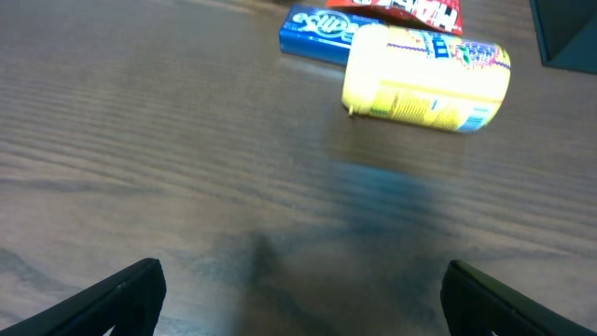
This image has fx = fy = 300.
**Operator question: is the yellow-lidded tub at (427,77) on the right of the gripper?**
Yes

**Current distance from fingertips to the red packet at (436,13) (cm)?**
About 24.6 cm.

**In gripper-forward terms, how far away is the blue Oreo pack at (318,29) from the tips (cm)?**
18.3 cm in the pointing direction.

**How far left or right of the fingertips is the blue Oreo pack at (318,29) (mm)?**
Probably 13 mm right.

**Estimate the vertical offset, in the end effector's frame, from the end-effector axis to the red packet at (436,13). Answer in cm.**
You'd move 7.8 cm up.

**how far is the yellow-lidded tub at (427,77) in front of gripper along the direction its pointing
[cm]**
Roughly 10.8 cm.

